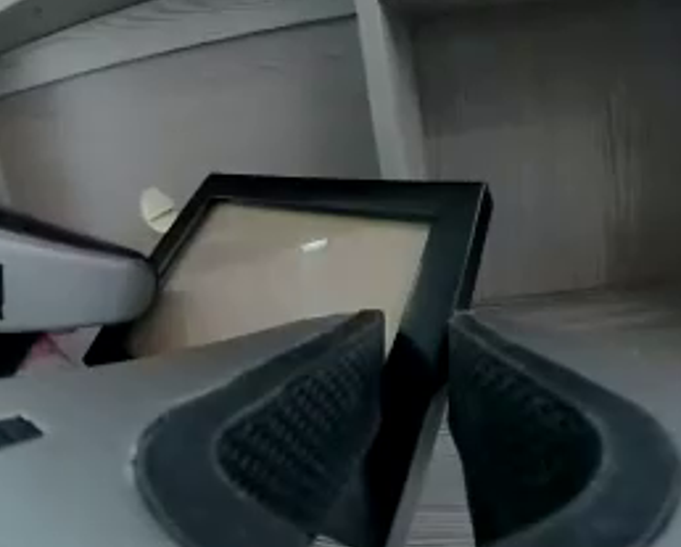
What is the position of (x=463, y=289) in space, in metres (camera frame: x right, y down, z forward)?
(0.037, 0.006, 0.123)

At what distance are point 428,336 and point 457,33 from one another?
0.841 feet

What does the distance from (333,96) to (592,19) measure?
230 mm

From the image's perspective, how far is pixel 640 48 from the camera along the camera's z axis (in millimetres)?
224

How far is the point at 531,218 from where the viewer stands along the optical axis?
326mm

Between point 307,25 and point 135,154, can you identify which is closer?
point 307,25

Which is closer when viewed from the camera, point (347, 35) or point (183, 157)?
point (347, 35)

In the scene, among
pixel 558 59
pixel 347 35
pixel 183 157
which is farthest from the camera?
pixel 183 157

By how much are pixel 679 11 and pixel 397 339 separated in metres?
0.34

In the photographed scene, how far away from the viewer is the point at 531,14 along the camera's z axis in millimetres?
238

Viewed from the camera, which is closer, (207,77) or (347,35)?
(347,35)

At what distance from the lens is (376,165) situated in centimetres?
34.0

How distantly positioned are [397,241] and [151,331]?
4.41 inches

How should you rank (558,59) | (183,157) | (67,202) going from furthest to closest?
1. (67,202)
2. (183,157)
3. (558,59)

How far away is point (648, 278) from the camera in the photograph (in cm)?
32.1

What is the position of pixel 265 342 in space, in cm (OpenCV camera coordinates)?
(-1.8, 1.7, 10.3)

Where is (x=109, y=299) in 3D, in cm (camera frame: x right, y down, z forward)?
(-8.8, 1.4, 15.4)

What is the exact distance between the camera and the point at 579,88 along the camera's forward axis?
257 millimetres

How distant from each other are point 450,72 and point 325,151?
0.13 meters

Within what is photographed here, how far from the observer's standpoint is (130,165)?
43.1cm

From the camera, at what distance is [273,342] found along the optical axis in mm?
103

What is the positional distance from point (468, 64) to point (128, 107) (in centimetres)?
35.9

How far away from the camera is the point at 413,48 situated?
263 millimetres
